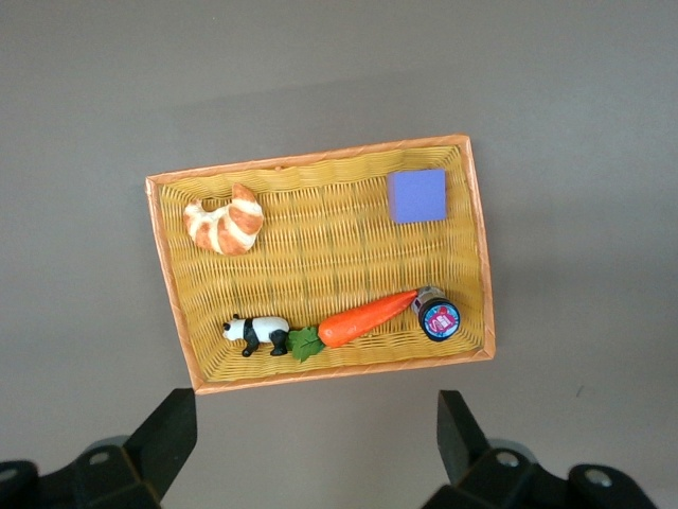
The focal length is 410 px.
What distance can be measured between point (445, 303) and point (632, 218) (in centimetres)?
30.9

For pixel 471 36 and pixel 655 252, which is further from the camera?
pixel 655 252

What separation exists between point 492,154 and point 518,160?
37 millimetres

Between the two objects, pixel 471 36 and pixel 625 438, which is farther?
pixel 625 438

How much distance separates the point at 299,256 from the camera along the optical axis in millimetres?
564

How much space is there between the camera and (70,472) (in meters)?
0.101

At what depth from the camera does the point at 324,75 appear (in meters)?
0.534

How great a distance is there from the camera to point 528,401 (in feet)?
1.972

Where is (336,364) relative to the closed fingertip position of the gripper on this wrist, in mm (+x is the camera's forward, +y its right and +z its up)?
(377, 2, -76)

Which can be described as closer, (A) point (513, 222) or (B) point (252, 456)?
(A) point (513, 222)

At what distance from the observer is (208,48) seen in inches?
20.83

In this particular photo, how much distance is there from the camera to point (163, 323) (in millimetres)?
583

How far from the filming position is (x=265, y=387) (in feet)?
1.959

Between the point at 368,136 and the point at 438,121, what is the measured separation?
0.310 ft

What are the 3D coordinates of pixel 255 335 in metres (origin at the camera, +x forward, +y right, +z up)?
(0.548, -0.115, -0.102)

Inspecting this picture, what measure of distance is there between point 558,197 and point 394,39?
0.305 metres

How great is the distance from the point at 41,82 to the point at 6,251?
23.6cm

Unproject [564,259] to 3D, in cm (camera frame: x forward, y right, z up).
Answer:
(57.1, 31.0, 0.0)

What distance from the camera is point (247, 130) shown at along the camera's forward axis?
54.4 cm

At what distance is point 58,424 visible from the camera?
605 mm

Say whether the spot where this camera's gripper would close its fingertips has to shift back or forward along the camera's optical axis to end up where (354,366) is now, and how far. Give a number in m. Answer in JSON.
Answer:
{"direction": "forward", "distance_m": 0.368}

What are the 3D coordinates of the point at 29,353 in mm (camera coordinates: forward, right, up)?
(589, -453, -137)

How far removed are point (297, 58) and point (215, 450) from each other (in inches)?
22.35

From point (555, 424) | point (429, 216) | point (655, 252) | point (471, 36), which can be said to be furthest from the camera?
point (555, 424)

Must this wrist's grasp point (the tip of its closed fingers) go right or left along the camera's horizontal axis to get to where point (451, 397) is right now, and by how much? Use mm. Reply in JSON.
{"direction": "right", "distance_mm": 48}

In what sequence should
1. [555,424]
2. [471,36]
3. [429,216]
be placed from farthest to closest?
[555,424] → [471,36] → [429,216]

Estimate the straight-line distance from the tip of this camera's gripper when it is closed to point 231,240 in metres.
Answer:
0.380
